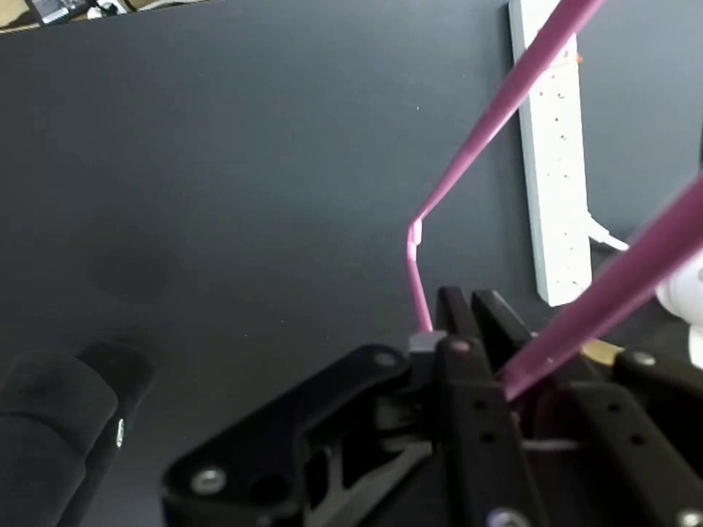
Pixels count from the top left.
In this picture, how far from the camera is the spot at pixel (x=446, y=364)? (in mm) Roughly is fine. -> 117
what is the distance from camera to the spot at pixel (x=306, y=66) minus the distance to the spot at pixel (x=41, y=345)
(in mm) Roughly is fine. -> -89
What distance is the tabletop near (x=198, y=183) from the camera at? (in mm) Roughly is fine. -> 570
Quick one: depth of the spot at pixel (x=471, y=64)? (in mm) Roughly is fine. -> 542
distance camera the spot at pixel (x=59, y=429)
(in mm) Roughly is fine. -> 356
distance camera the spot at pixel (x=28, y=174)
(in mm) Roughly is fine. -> 558
